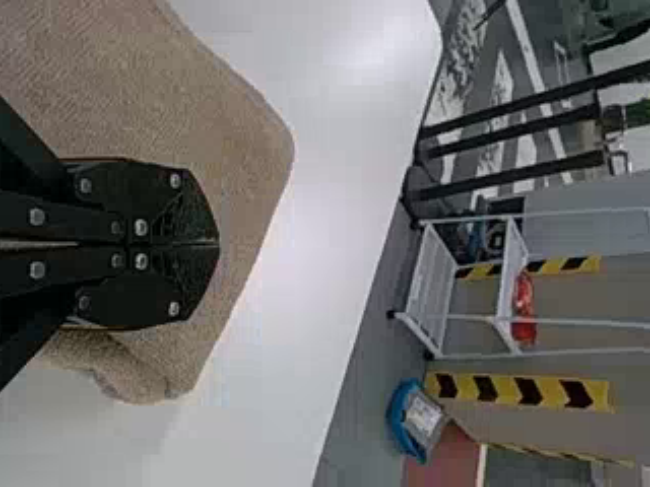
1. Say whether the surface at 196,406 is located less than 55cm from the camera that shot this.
yes
